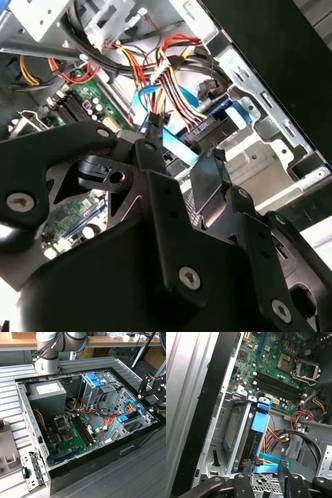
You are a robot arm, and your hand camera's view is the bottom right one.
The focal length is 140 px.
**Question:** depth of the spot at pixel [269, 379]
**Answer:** Roughly 35 centimeters

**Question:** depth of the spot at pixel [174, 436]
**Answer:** Roughly 32 centimeters

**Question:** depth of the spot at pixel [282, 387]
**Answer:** Roughly 36 centimeters

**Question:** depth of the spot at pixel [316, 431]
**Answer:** Roughly 31 centimeters

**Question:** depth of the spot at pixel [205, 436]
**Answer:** Roughly 16 centimeters

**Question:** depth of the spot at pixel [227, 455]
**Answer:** Roughly 26 centimeters

